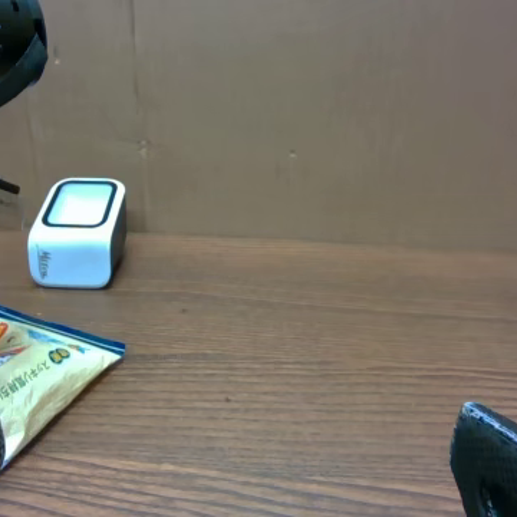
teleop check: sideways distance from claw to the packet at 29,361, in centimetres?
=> Left by 14.1 centimetres.
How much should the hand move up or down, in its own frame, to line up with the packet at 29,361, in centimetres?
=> Down by 13.6 centimetres.
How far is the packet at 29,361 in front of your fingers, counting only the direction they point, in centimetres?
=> 19.9 centimetres.
